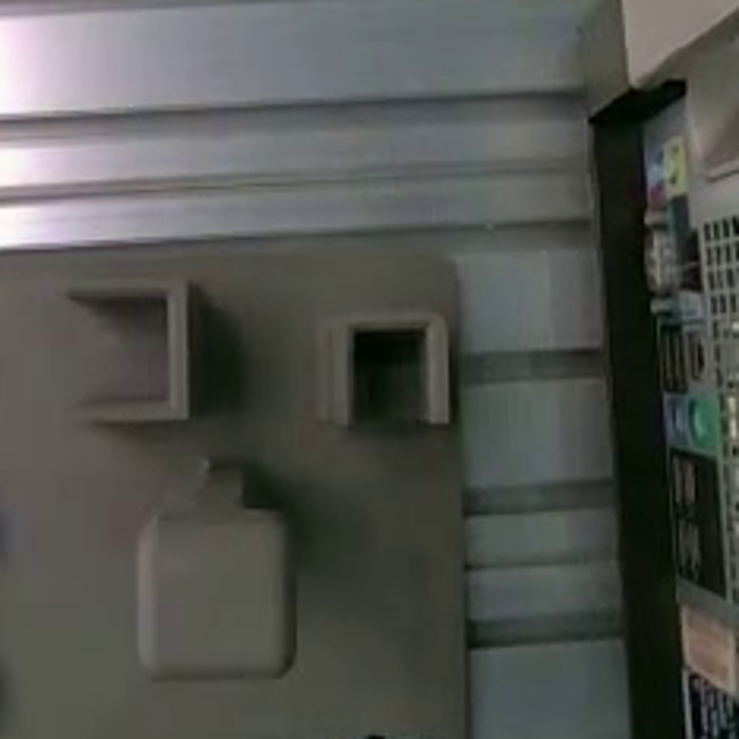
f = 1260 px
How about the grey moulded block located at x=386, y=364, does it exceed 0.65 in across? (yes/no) yes
